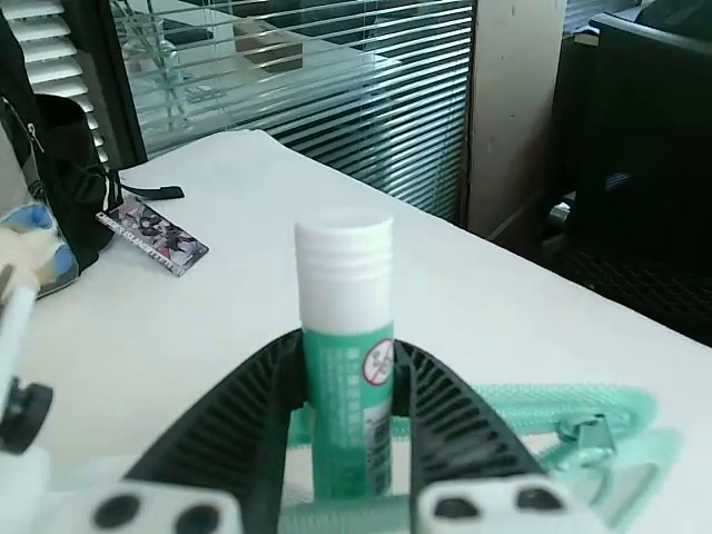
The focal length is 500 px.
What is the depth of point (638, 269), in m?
0.697
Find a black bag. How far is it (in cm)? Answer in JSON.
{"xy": [56, 155], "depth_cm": 43.8}
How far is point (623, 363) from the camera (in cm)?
43.0
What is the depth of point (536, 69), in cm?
150.7
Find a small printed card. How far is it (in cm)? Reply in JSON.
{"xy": [150, 235], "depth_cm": 51.4}
